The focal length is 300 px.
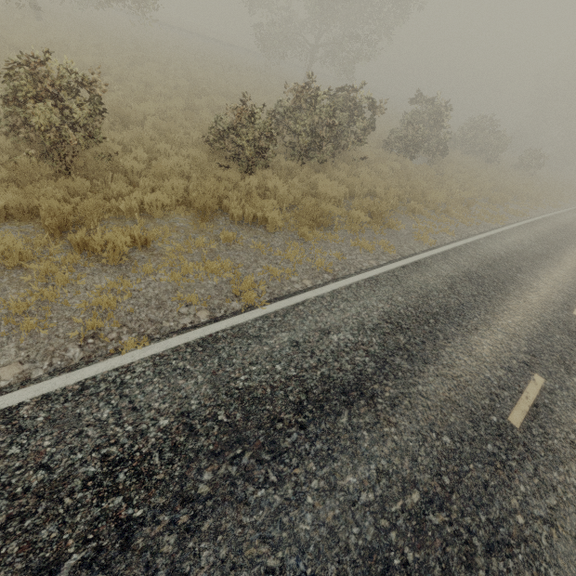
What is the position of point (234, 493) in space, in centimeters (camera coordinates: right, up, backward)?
(-53, -202, -291)

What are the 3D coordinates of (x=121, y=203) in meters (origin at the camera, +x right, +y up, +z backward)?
(-3.41, 1.72, -6.06)

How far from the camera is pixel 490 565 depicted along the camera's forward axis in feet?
10.0

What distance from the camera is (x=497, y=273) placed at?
29.1ft

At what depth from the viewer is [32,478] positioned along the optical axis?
102 inches

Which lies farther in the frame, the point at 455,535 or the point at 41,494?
the point at 455,535

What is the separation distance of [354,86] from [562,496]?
14.3 m

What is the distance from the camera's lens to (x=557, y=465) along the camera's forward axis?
167 inches

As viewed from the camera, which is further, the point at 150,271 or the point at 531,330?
the point at 531,330

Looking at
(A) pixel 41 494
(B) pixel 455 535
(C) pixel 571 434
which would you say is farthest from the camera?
(C) pixel 571 434

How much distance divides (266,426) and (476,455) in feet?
9.44

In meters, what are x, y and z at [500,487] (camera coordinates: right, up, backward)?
(2.67, -2.51, -3.73)

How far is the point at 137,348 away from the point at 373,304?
4.29 meters

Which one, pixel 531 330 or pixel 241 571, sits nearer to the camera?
pixel 241 571

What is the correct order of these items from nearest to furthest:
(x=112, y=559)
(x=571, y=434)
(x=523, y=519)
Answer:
1. (x=112, y=559)
2. (x=523, y=519)
3. (x=571, y=434)

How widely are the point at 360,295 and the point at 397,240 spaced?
3.97 meters

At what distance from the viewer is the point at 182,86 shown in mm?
15641

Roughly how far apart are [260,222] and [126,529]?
625 cm

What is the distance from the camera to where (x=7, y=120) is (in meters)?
6.69

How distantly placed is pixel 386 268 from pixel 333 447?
493 centimetres

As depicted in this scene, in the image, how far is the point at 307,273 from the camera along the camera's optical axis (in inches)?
256

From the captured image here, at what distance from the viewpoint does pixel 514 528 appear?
11.2 ft
